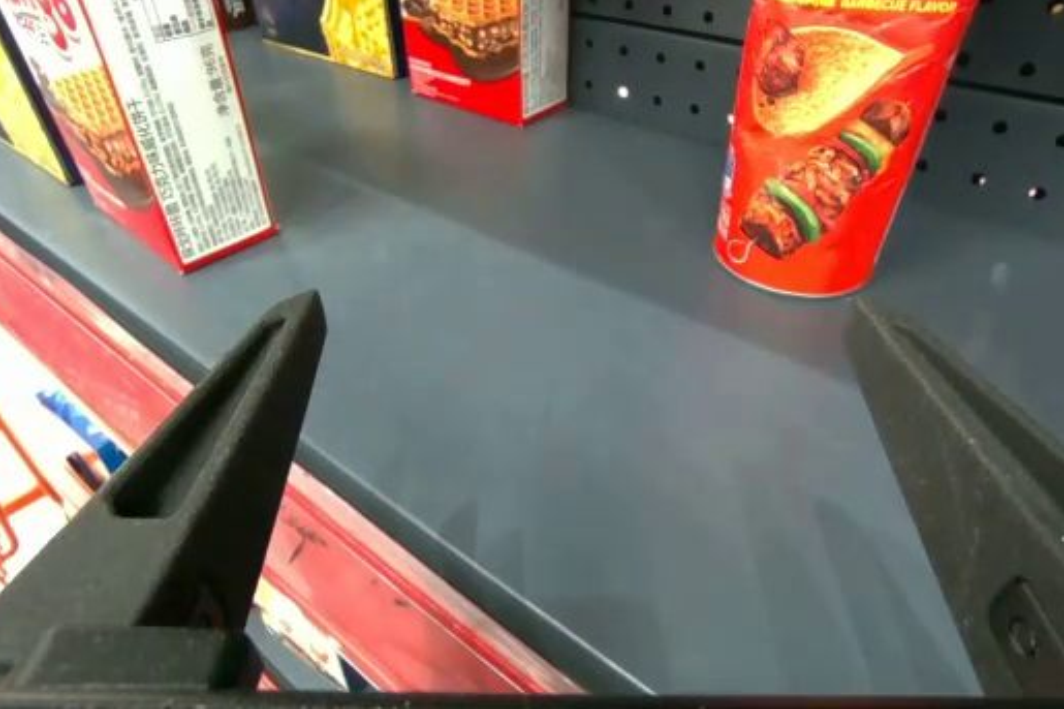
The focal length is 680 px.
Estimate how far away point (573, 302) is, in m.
0.30
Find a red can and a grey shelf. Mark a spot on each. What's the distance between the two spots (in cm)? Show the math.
Red can: pixel (823, 133), depth ≈ 26.1 cm
Grey shelf: pixel (565, 441), depth ≈ 24.3 cm
Difference in the image plane ≈ 15.4 cm
Depth difference = 26.1 − 24.3 = 1.8 cm
Straight-line distance = √(difference in the image plane² + depth difference²) = √(15.4² + 1.8²) = 15.5 cm
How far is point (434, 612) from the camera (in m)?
0.21
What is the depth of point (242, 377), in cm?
10.2
